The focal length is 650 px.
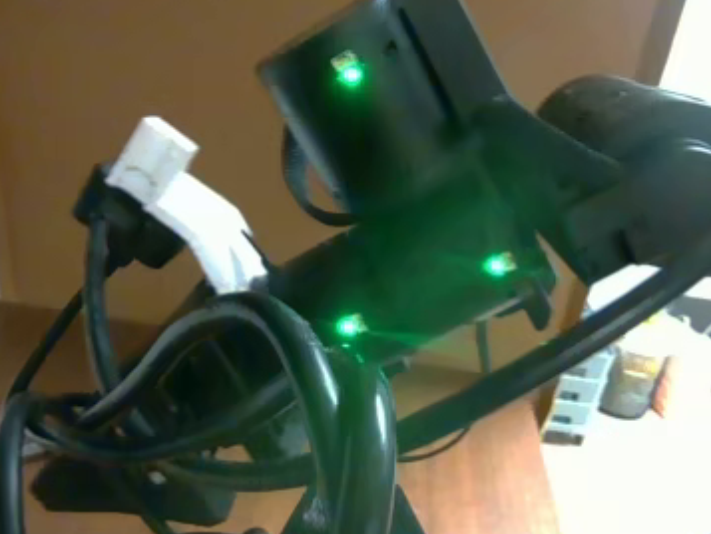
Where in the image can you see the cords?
(323, 405)

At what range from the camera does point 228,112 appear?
858 mm

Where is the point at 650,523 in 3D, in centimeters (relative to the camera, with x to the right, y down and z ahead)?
(87.0, 75.5, 186.1)

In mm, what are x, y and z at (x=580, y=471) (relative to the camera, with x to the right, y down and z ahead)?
(727, 660, 2054)

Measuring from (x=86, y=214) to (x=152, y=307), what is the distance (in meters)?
0.764

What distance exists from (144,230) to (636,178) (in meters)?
0.174

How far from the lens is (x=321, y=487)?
0.259ft

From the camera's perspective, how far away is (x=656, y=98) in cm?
21.5

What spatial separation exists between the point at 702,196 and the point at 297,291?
0.143 metres

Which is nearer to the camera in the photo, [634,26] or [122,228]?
[122,228]

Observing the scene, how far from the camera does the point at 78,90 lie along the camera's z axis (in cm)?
87.0

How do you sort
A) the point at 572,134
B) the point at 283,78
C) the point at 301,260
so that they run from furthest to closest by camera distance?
1. the point at 301,260
2. the point at 572,134
3. the point at 283,78

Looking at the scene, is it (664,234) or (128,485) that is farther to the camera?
(128,485)

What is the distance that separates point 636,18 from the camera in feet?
2.392

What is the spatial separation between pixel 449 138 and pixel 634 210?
0.065 meters

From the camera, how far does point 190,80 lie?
2.785 ft

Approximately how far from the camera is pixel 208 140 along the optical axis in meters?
0.876

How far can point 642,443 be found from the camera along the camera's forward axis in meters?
2.227
